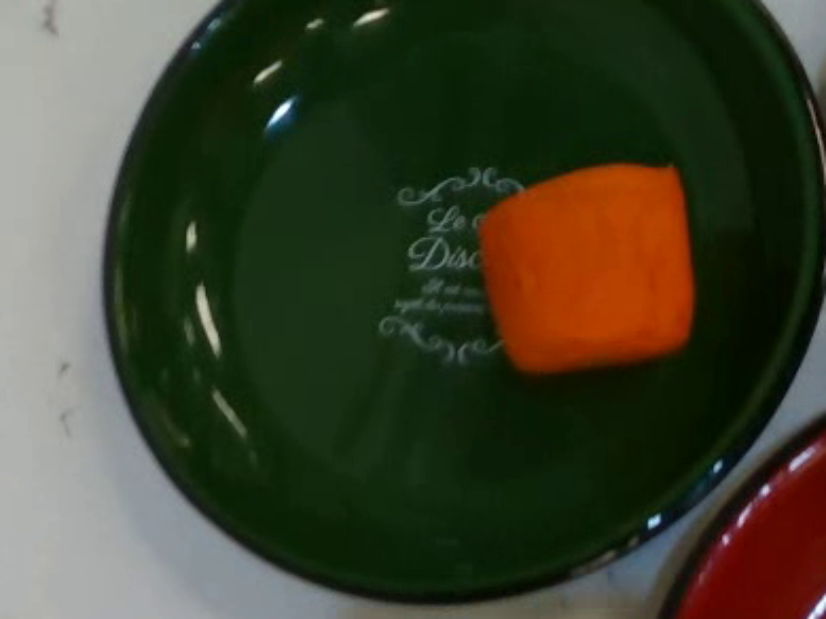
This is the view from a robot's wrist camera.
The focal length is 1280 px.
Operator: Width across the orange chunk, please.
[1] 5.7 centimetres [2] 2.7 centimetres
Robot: [1] 5.7 centimetres
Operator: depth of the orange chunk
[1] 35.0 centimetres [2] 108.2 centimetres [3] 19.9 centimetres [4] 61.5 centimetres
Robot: [1] 35.0 centimetres
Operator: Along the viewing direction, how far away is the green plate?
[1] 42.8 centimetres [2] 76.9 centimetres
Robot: [1] 42.8 centimetres
